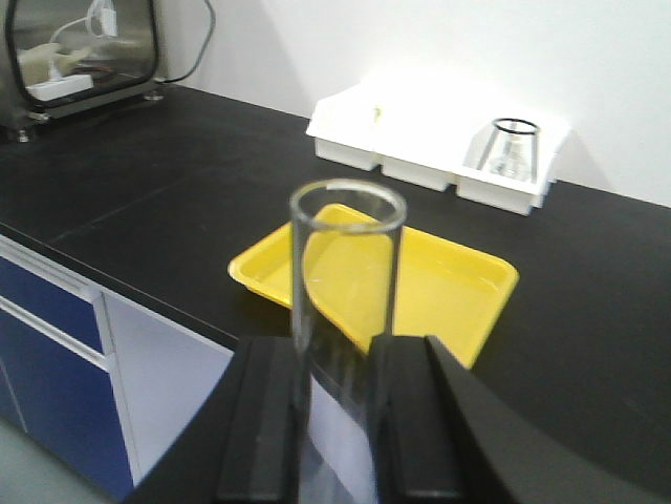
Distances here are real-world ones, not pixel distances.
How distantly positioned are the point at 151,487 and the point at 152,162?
1.047 meters

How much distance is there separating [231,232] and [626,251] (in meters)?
0.638

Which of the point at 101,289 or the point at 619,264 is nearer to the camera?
the point at 101,289

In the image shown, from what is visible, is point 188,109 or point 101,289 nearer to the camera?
point 101,289

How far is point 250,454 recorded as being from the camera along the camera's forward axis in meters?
0.080

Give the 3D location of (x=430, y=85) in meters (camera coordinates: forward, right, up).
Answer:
(1.147, 0.213, 0.328)

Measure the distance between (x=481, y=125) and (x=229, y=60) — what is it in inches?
28.86

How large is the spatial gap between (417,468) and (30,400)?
1.338m

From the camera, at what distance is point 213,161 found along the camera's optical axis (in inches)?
42.01

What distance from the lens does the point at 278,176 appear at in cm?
101.9

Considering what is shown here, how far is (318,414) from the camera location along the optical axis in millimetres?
100

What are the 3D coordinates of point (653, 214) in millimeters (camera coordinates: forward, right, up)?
(967, 592, 36)

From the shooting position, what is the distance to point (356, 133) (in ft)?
3.977

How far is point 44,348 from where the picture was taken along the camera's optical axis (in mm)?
1001

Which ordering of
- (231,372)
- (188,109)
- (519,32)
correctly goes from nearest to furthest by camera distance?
(231,372) → (519,32) → (188,109)

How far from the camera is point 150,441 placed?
0.957 m

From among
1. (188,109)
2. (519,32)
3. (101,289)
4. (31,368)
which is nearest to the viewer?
(101,289)

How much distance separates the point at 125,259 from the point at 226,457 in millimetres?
729

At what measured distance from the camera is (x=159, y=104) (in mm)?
1364

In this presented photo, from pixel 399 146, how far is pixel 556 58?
1.102 feet

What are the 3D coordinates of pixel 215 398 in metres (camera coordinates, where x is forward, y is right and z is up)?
(0.095, -0.021, -0.030)

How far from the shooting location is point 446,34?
108.5 centimetres

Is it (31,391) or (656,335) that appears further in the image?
(31,391)
